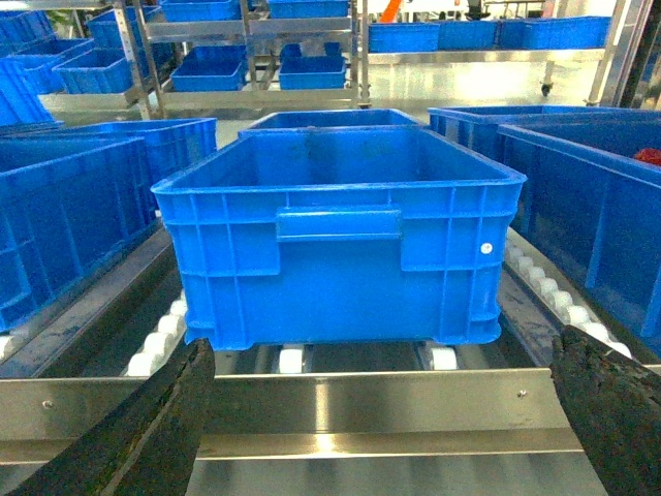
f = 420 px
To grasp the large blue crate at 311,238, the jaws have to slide left.
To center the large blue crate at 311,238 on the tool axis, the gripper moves 3.4 cm left and 8.5 cm down.
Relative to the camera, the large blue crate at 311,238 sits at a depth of 33.7 cm.
